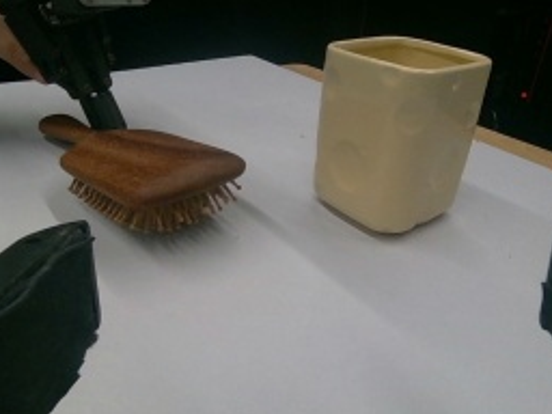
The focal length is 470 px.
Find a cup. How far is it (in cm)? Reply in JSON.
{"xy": [406, 83], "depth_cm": 25.0}
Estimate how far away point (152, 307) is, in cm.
24.0
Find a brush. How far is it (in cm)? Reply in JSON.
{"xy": [154, 177], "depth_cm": 25.9}
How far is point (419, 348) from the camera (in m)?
0.224
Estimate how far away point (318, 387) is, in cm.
20.2
